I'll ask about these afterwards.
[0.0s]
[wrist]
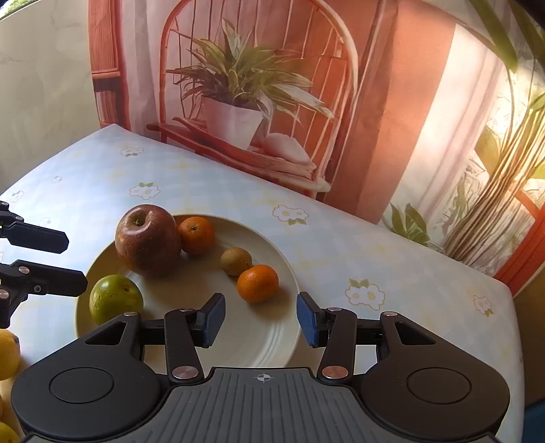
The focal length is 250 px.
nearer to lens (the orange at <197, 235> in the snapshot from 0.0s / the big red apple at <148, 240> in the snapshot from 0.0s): big red apple
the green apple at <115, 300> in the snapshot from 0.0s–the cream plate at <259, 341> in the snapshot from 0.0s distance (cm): 12.1
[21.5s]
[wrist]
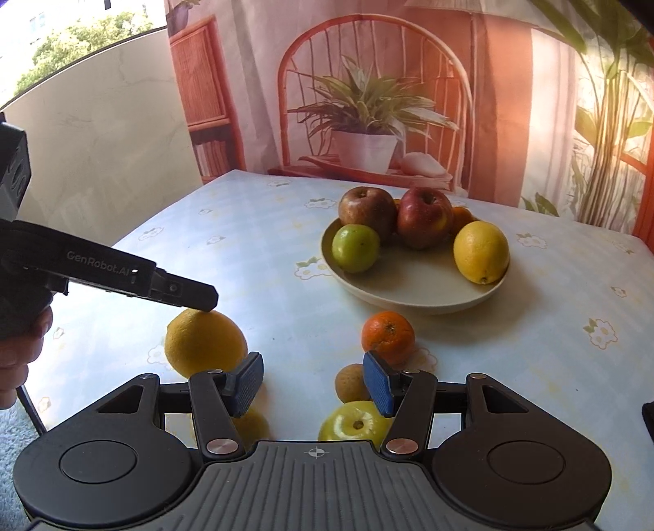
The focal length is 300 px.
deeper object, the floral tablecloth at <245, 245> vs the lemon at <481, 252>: floral tablecloth
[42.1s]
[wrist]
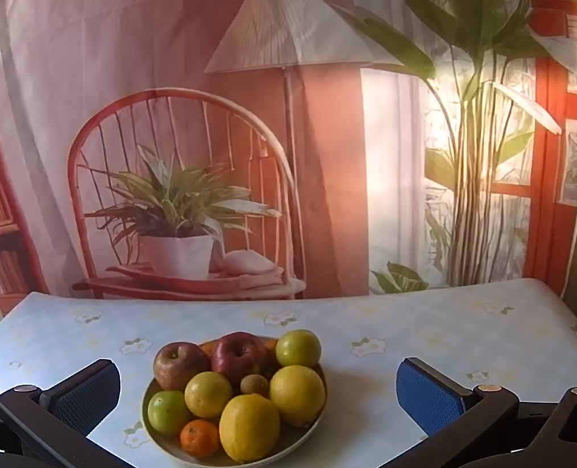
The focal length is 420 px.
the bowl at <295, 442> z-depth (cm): 36.9
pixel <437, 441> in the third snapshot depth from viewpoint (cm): 6.8
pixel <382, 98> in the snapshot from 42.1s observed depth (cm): 59.0
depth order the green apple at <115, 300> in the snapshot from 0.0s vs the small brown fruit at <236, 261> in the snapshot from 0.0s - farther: small brown fruit
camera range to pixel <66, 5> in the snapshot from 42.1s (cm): 54.8
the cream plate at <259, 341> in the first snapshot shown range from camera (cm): 19.7
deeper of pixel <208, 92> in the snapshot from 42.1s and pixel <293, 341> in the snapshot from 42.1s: pixel <208, 92> in the snapshot from 42.1s
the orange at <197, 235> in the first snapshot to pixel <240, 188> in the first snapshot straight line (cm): 13.5
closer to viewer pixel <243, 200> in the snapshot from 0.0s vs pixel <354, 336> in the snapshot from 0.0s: pixel <354, 336> in the snapshot from 0.0s
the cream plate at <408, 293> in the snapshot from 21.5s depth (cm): 26.5
